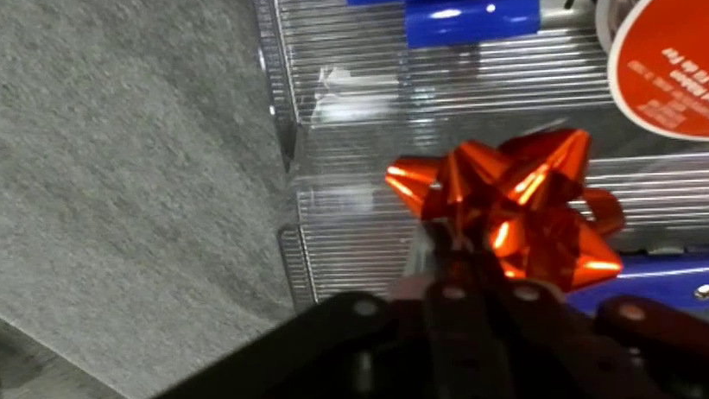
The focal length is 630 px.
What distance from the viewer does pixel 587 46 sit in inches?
8.56

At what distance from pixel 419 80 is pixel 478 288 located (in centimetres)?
12.0

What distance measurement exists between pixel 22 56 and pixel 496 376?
247 mm

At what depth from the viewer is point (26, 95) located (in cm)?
27.5

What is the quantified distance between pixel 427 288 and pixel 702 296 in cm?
16.5

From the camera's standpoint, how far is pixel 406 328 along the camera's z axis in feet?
0.404

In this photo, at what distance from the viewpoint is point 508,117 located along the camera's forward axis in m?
0.237

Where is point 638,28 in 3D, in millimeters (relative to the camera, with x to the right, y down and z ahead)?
(81, -49, 183)

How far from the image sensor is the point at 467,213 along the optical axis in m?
0.161

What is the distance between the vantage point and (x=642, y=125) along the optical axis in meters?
0.217

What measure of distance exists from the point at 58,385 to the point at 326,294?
1.739 metres

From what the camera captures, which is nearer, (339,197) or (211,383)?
(211,383)

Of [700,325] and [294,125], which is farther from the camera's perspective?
[294,125]

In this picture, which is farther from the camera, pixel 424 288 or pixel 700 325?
pixel 424 288

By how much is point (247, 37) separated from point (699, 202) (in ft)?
0.600

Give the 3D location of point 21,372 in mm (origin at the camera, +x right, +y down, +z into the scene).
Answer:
(-914, 475, 1725)

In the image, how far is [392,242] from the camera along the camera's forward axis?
26.7 cm

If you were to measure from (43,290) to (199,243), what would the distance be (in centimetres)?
10.5

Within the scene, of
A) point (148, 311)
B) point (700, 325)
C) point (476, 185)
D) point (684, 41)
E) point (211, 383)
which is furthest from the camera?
point (148, 311)

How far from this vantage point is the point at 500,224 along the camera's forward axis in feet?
0.517

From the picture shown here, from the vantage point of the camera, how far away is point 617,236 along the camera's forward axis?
248mm

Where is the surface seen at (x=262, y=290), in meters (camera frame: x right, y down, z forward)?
(-0.050, 0.050, 0.345)

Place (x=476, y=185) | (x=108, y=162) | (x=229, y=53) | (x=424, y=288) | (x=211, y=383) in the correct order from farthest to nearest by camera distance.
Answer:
(x=108, y=162)
(x=229, y=53)
(x=476, y=185)
(x=424, y=288)
(x=211, y=383)
